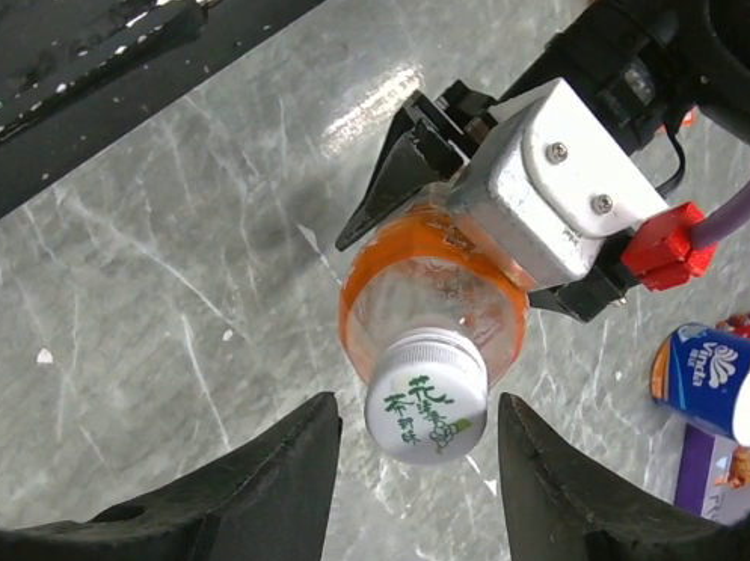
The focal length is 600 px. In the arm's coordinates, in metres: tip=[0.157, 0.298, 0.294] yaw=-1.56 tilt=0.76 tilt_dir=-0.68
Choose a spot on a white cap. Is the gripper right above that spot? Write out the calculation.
White cap: pixel (426, 400)
Spot straight below the gripper: (415, 407)
Offset right in the image ≈ -0.001 m
Offset up in the image ≈ 0.005 m
Image right, in the arm's axes = (cos(yaw), sin(yaw)) = (cos(-1.56), sin(-1.56)) = (0.011, -1.000)
Image up, in the arm's axes = (-sin(yaw), cos(yaw)) = (1.000, 0.011)
Move = offset right * image right + offset up * image up = -0.001 * (0.011, -1.000) + 0.005 * (1.000, 0.011) = (0.005, 0.001) m
Goal = tip + move = (0.157, 0.298) + (0.005, 0.001) = (0.162, 0.299) m
Length of the move = sqrt(0.005^2 + 0.001^2) = 0.005 m
Lined up (within 0.02 m)? 0.005 < 0.02, so yes
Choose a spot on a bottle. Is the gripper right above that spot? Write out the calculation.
Bottle: pixel (433, 300)
Spot straight below the gripper: (415, 407)
Offset right in the image ≈ 0.017 m
Offset up in the image ≈ 0.021 m
Image right, in the arm's axes = (cos(yaw), sin(yaw)) = (cos(-1.56), sin(-1.56)) = (0.011, -1.000)
Image up, in the arm's axes = (-sin(yaw), cos(yaw)) = (1.000, 0.011)
Move = offset right * image right + offset up * image up = 0.017 * (0.011, -1.000) + 0.021 * (1.000, 0.011) = (0.021, -0.017) m
Goal = tip + move = (0.157, 0.298) + (0.021, -0.017) = (0.178, 0.281) m
Length of the move = sqrt(0.021^2 + (-0.017)^2) = 0.027 m
Lined up (within 0.02 m)? 0.027 >= 0.02, so no
